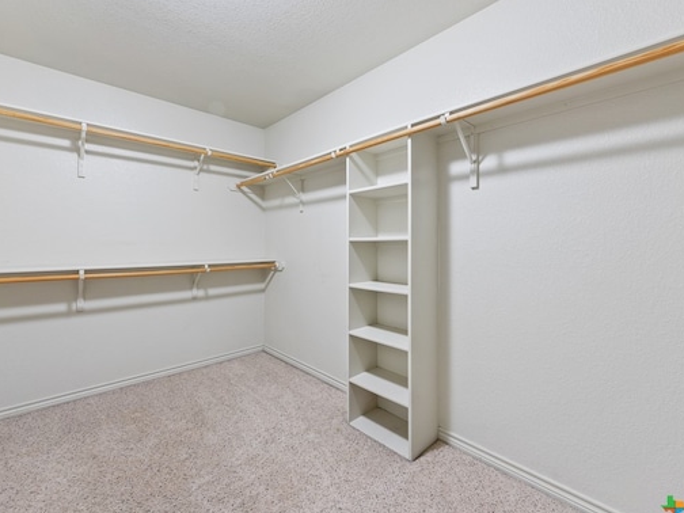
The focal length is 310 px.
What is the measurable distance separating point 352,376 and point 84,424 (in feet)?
5.72

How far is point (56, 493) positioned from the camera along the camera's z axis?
4.83ft

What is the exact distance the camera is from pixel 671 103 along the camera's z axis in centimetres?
113

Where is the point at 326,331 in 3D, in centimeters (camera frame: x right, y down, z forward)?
(-13, 63, 261)

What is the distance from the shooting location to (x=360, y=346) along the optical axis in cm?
210

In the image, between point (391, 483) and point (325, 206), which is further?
point (325, 206)

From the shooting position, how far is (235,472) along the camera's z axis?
5.25ft

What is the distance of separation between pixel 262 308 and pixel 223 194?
4.12 feet

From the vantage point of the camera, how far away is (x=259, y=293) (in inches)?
130

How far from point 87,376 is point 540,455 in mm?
3008

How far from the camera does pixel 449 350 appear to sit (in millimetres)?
1812

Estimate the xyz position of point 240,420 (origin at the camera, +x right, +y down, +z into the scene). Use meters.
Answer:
(-0.67, 1.07, 2.06)

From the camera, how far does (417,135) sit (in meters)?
1.66

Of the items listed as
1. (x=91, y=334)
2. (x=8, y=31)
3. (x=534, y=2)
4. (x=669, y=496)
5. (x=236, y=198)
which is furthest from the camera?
(x=236, y=198)

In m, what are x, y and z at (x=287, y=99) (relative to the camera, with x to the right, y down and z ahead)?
(-0.48, -1.37, 2.62)

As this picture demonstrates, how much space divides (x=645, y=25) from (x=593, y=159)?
51 cm

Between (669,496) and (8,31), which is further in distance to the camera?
(8,31)

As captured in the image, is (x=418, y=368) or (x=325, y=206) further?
(x=325, y=206)

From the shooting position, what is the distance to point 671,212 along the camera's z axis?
45.0 inches

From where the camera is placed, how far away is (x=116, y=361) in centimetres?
248

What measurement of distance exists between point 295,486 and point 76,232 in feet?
7.58

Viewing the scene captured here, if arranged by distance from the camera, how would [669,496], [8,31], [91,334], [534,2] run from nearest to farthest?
[669,496] → [534,2] → [8,31] → [91,334]

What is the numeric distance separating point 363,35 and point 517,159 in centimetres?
117
